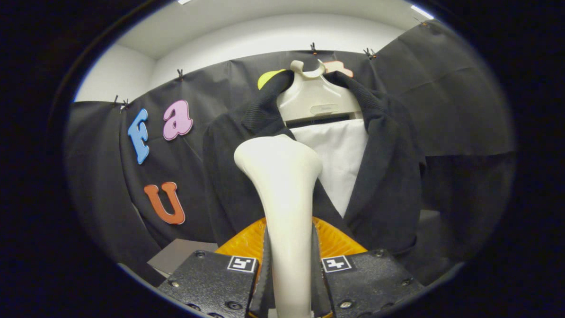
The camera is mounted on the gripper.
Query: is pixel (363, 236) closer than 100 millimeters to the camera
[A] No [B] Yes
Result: [A]
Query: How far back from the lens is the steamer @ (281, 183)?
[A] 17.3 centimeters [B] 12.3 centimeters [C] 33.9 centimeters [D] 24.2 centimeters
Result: [B]
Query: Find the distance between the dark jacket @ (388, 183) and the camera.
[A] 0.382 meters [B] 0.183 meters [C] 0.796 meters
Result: [B]
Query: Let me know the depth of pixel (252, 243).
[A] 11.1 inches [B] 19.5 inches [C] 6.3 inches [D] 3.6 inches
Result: [D]
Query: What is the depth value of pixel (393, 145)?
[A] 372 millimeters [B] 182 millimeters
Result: [B]
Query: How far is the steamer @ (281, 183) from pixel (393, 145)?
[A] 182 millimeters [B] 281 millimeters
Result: [A]
